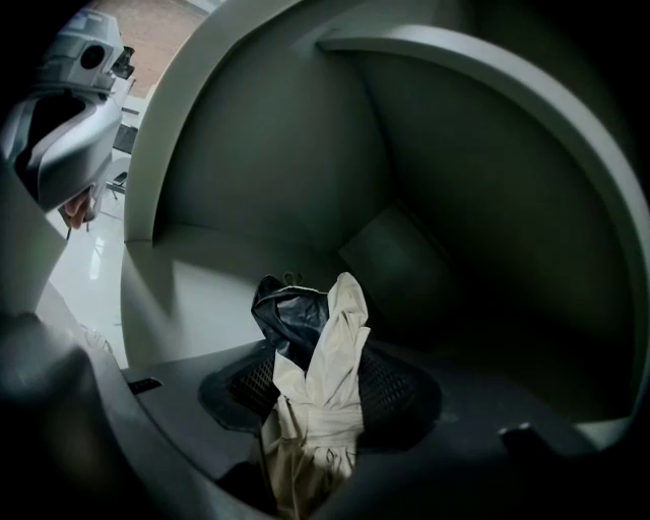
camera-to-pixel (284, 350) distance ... 84 mm
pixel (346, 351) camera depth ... 77 mm
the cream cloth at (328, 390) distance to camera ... 75 mm
